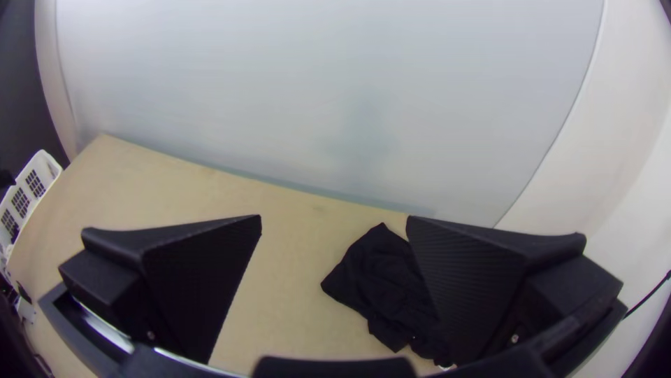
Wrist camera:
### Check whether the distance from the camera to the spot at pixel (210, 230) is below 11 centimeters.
yes

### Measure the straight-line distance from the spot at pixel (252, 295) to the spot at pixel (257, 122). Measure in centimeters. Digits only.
36.8

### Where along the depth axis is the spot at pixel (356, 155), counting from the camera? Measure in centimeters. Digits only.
55.8

